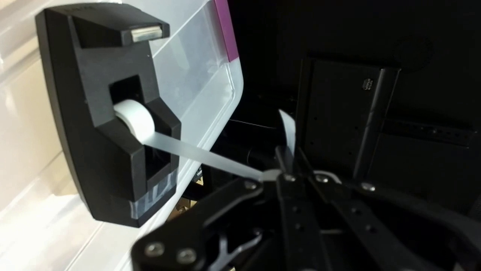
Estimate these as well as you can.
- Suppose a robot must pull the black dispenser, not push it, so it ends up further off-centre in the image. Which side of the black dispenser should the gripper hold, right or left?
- Left
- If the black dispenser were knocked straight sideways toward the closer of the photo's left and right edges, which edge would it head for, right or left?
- Left
